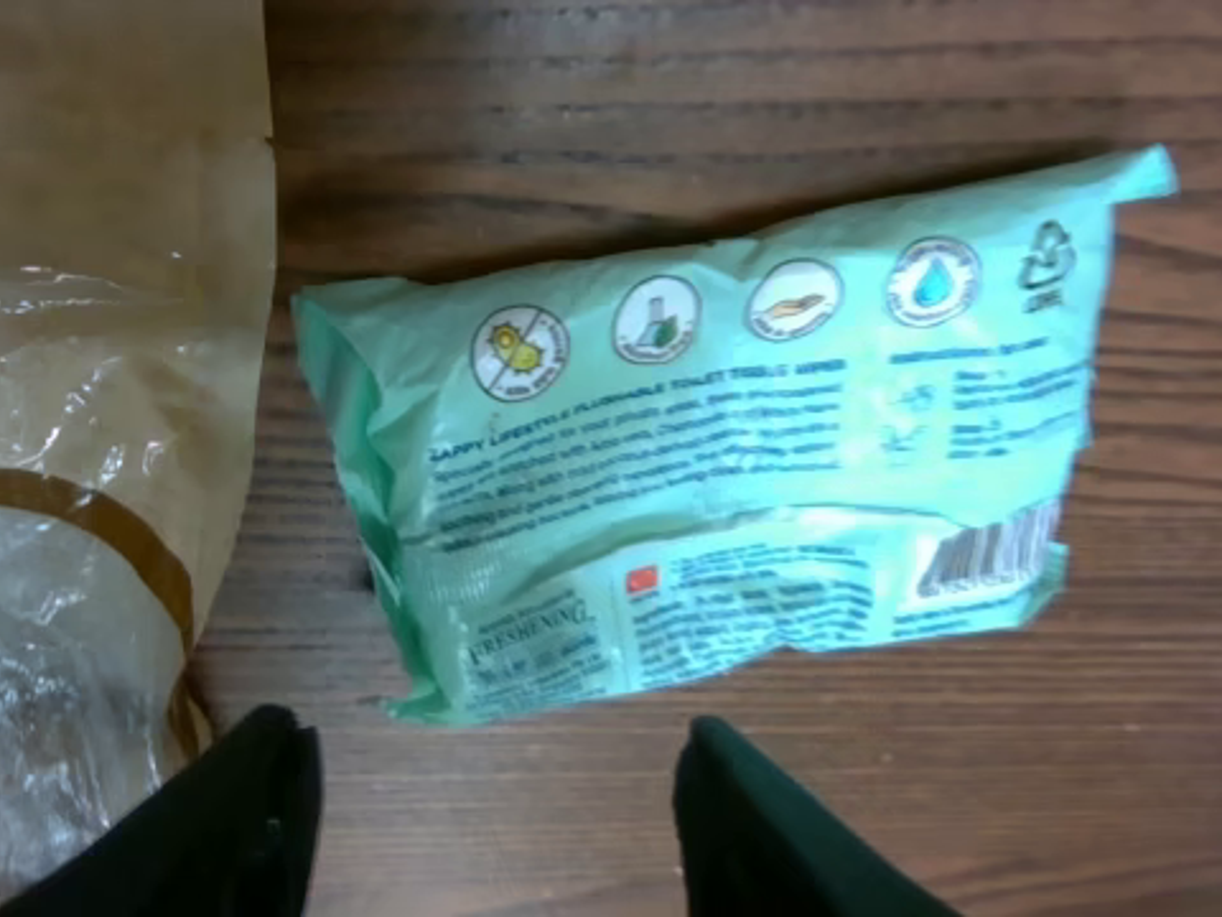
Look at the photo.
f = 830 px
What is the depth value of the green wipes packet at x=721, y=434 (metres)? Roughly 0.119 m.
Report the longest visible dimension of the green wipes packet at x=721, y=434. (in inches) Roughly 4.4 in.
